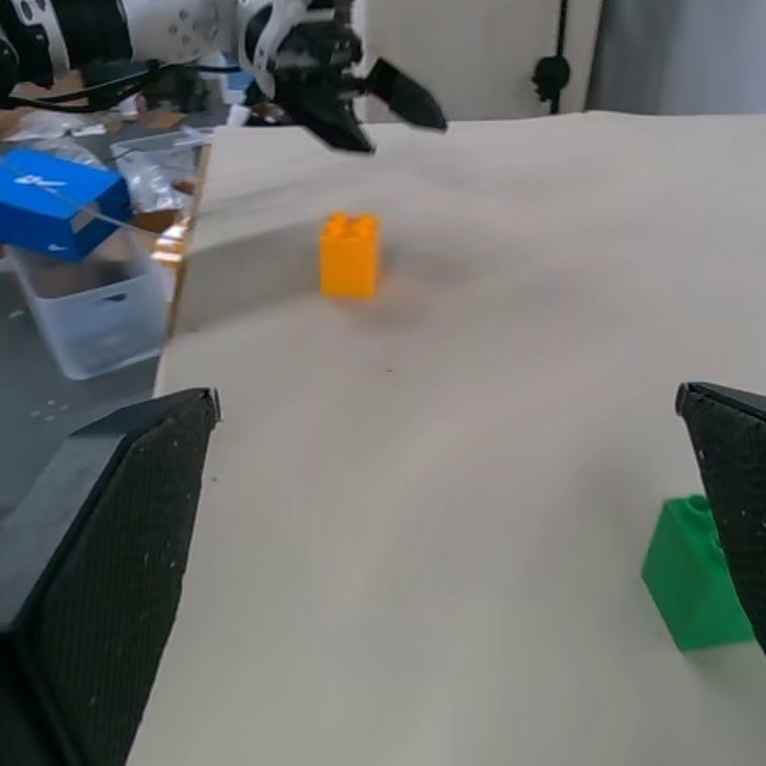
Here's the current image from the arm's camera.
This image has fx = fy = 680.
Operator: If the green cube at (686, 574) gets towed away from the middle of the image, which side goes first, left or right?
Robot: right
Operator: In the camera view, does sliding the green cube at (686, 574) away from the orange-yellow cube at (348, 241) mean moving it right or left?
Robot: right
